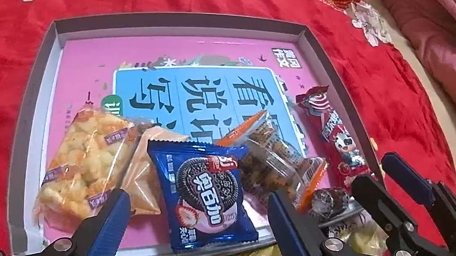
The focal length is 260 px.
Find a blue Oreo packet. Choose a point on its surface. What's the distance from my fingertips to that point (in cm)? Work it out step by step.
Where the fingertips would meet: pixel (200, 193), depth: about 13.1 cm
Blue Oreo packet: pixel (198, 175), depth: about 15.8 cm
Forward = object depth - fingertip depth = 15.8 - 13.1 = 2.7 cm
Right of the fingertips: about -0.2 cm
Down from the fingertips: about -0.5 cm
Distance = sqrt(forward^2 + right^2 + down^2) = sqrt(2.7^2 + (-0.2)^2 + (-0.5)^2) = 2.8 cm
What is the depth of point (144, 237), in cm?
16.3
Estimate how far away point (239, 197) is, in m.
0.16
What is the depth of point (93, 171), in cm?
15.0
